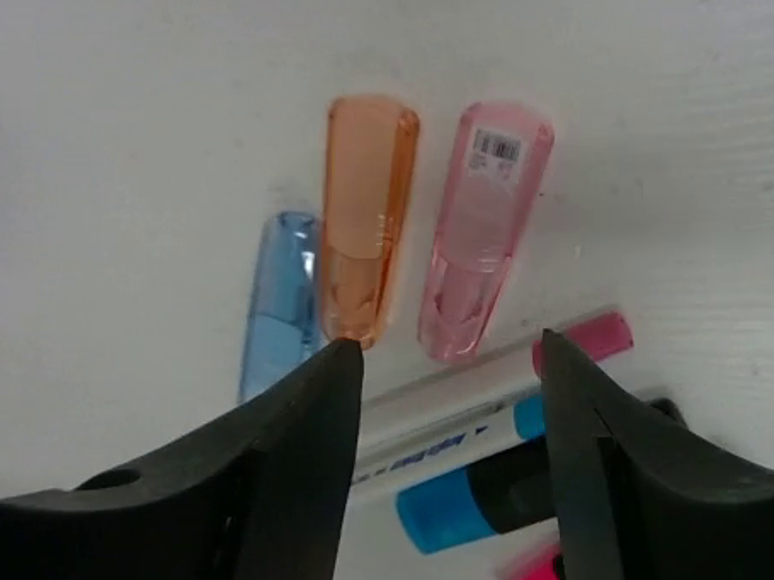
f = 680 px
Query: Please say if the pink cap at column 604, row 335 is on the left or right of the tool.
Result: right
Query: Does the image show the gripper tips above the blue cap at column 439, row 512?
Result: yes
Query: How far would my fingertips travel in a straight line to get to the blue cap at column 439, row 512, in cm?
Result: 10.9 cm
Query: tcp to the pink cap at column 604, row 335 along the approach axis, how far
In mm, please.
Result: 34 mm
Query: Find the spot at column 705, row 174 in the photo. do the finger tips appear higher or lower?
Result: lower
